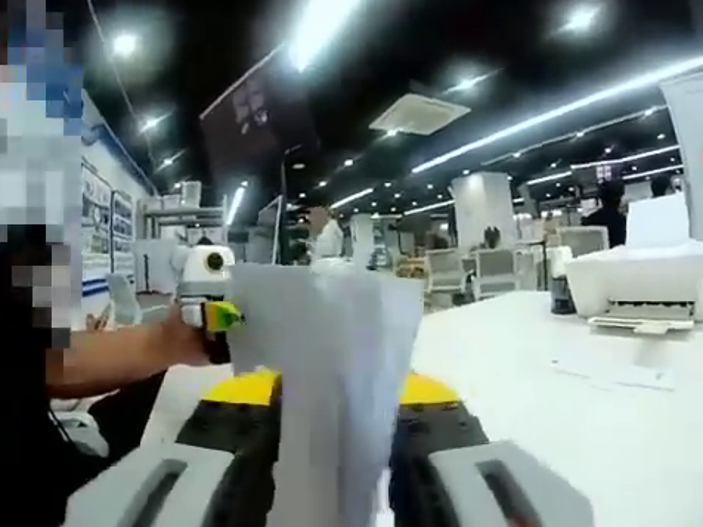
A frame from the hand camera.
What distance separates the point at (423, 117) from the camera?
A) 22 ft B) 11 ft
B

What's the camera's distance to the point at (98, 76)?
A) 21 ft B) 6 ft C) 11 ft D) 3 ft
B

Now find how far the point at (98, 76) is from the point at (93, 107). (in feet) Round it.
1 ft

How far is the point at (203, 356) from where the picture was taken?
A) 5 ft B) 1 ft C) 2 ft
B

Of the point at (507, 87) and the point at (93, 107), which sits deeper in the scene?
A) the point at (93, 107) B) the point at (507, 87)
B

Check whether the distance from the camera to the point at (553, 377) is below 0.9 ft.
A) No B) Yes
A

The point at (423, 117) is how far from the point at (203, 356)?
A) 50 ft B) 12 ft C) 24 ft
B

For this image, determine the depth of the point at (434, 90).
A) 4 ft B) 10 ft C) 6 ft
B

